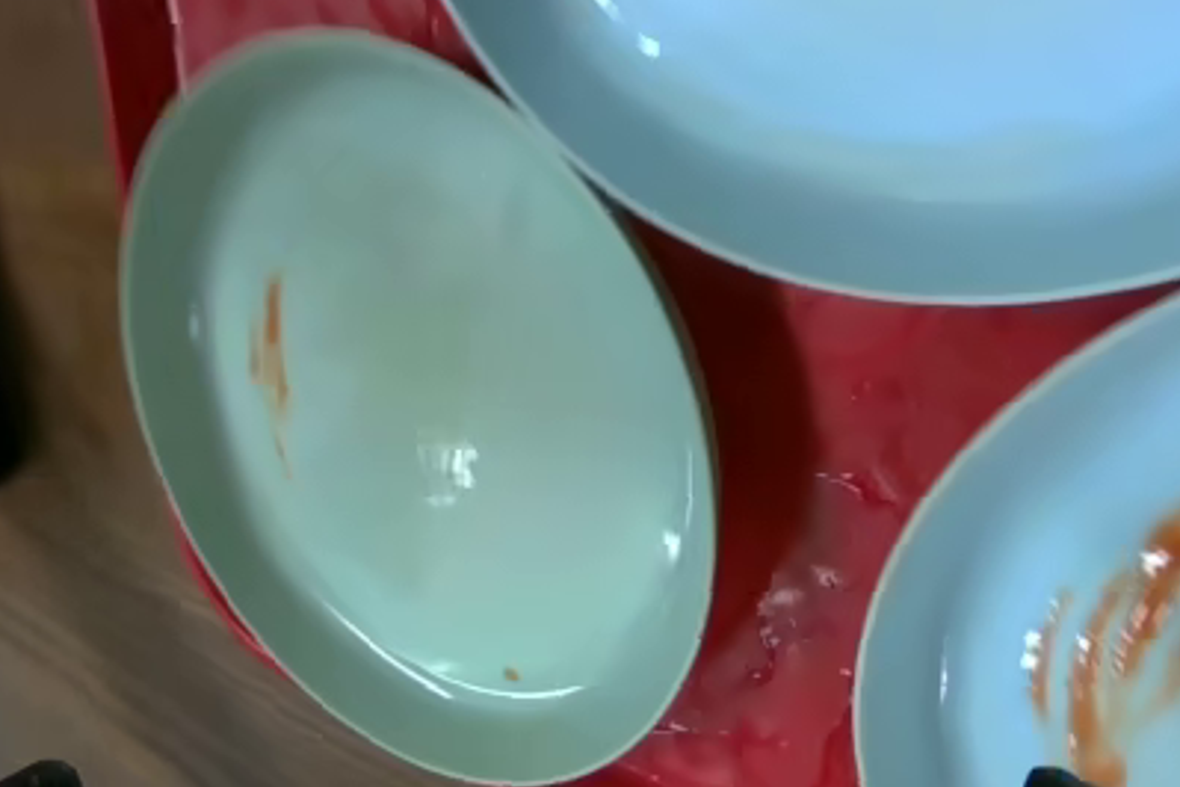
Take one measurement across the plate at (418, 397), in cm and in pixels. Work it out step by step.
True size ≈ 17.9 cm
Opposite edges: (212, 71), (626, 744)
Apparent size = sqrt((626 - 212)^2 + (744 - 71)^2) = 790 px
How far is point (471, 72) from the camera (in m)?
0.198
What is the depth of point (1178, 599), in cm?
15.5
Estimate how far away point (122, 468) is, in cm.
35.0
